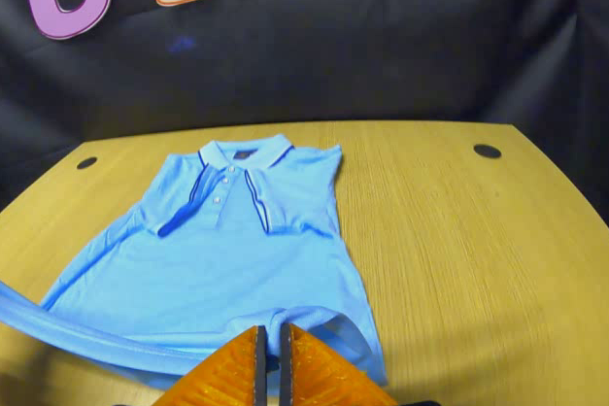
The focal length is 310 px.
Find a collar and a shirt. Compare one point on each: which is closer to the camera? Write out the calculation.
Collar: pixel (271, 149), depth: about 53.7 cm
Shirt: pixel (219, 260), depth: about 32.7 cm
Comparison: 32.7 < 53.7
Closer: shirt
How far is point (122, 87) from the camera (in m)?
0.60
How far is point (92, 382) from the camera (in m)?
0.20
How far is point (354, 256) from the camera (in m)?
0.31
